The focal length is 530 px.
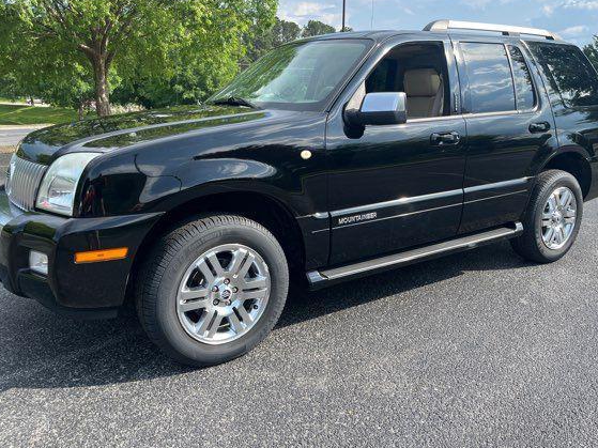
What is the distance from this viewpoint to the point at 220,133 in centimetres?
283

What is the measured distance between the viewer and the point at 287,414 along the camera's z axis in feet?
8.17

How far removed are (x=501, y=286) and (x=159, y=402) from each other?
276cm

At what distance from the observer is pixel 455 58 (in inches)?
150

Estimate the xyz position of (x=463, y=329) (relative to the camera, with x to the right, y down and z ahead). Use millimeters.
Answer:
(1053, 676, 3362)

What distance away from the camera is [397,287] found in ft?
13.4

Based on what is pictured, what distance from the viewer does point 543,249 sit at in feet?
14.7

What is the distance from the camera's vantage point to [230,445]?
2272 mm

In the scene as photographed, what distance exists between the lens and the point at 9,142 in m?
21.4

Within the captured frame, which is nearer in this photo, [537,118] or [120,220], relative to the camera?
[120,220]

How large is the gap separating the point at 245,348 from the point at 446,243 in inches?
67.7

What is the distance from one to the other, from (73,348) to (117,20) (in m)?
11.3

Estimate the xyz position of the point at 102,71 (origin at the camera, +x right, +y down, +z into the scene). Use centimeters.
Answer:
(-527, -410, 1409)

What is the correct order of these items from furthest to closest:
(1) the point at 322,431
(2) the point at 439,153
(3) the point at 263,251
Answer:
1. (2) the point at 439,153
2. (3) the point at 263,251
3. (1) the point at 322,431

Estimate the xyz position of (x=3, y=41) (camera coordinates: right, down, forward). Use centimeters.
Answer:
(-668, -414, 1194)

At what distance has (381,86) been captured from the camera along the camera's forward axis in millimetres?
3637

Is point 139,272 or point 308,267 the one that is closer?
point 139,272

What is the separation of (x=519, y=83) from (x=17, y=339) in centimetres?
404

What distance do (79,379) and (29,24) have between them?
10257mm

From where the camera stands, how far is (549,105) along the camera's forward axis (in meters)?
4.33

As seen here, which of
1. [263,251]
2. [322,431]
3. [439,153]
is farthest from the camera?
[439,153]

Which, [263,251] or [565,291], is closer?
[263,251]

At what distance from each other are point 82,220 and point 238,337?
106 cm
